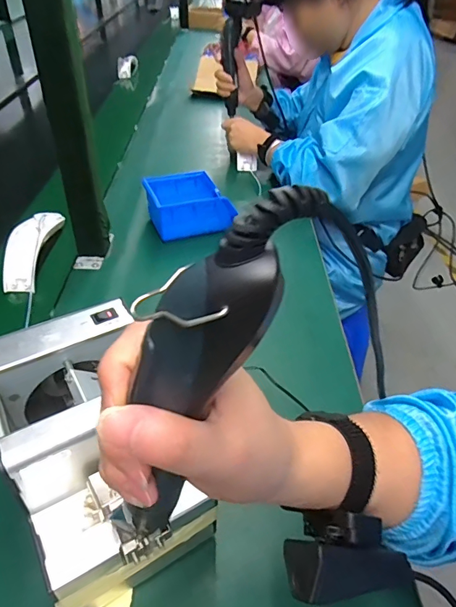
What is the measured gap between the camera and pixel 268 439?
0.695 ft

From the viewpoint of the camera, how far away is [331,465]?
248mm

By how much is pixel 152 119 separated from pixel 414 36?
671 millimetres

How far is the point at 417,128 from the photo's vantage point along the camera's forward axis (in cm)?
80.5

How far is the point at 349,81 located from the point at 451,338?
3.945 ft

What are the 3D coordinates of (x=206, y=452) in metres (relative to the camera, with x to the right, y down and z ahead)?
(-0.009, 0.061, 0.177)

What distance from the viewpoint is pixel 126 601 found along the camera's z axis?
34.1cm

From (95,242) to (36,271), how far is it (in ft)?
0.307

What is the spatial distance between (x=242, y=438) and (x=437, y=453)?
16.8cm

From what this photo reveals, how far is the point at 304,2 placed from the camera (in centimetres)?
78.9

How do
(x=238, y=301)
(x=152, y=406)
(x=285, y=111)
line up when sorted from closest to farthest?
1. (x=238, y=301)
2. (x=152, y=406)
3. (x=285, y=111)

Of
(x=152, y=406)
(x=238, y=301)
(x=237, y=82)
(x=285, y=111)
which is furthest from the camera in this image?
(x=285, y=111)

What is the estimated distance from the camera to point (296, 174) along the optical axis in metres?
0.803

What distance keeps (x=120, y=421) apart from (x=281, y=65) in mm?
1814

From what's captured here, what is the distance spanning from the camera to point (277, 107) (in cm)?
109.5

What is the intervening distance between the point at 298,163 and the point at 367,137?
0.125 metres

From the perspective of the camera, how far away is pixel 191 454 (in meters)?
0.172

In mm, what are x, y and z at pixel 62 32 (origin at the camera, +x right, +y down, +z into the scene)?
(-185, -304, 488)

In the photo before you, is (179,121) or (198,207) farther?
(179,121)

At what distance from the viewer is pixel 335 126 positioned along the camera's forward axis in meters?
0.771

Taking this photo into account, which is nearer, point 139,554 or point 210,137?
point 139,554

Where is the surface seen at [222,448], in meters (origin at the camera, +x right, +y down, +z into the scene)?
(-0.002, 0.061, 0.184)

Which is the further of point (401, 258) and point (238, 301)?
point (401, 258)
